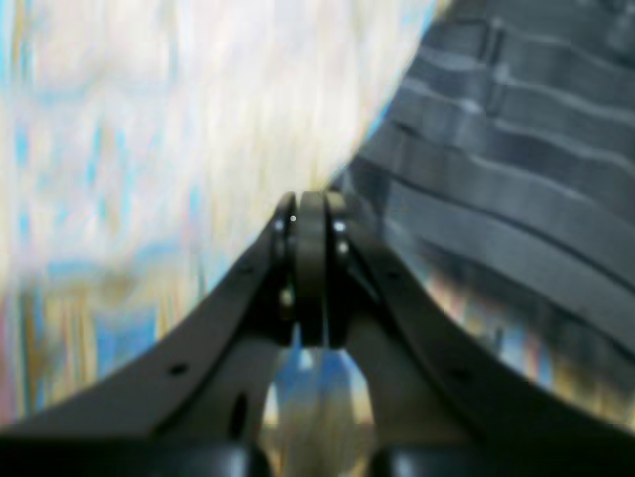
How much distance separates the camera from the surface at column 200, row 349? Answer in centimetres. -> I'd say 6.1cm.
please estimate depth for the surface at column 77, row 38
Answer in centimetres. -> 17.6cm or so.
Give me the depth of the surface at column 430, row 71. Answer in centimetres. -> Close to 21.5cm.
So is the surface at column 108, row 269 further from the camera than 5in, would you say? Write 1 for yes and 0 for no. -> 1
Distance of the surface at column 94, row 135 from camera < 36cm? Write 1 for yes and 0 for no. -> 1
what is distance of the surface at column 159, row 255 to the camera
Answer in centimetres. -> Around 17.4cm.
